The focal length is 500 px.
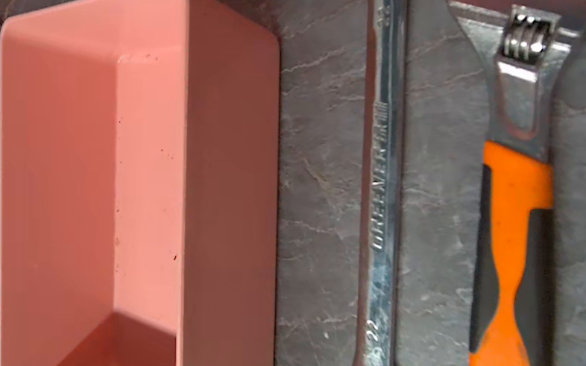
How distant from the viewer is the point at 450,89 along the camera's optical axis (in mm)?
237

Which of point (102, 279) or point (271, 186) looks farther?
point (102, 279)

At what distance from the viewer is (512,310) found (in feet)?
0.707

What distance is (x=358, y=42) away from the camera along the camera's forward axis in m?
0.256

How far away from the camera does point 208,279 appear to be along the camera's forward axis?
22.4 centimetres

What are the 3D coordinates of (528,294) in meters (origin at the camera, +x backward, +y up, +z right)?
(-0.213, -0.039, 0.087)

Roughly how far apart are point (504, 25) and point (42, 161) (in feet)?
0.848

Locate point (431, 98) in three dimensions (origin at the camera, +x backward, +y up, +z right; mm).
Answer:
(-241, 36, 60)

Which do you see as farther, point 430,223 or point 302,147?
point 302,147

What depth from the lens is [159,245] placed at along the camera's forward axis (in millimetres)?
330

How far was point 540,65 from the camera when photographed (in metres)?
0.210

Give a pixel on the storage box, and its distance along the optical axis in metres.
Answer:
[67, 183], 0.313 metres

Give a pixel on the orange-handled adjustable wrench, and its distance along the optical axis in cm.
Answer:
(509, 215), 21.4 cm

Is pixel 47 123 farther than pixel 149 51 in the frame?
No

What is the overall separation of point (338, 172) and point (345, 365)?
9.2 cm

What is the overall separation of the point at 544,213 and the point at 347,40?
11.3 cm

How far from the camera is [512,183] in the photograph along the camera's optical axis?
8.43 inches

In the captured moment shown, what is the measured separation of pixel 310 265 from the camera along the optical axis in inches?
10.84

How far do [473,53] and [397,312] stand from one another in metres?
0.116
